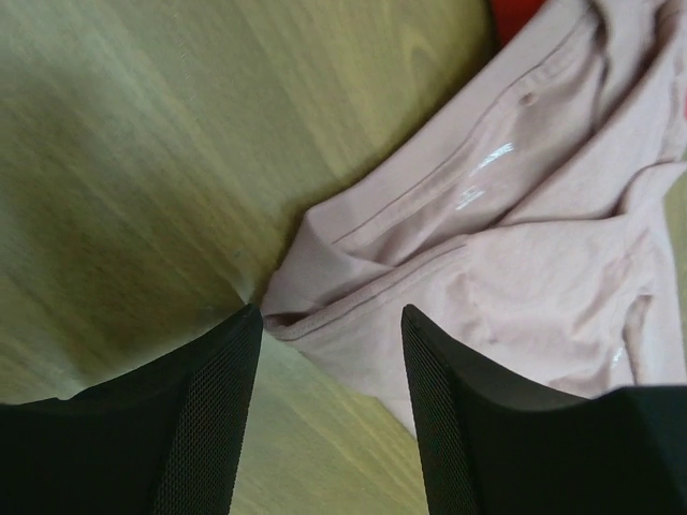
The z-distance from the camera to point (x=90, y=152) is 0.114 m.
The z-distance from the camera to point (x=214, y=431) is 0.099 m.
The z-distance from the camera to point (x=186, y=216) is 0.133 m.
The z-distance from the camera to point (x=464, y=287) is 0.199 m.
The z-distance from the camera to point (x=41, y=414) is 0.044 m.
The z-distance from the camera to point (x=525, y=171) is 0.194 m.
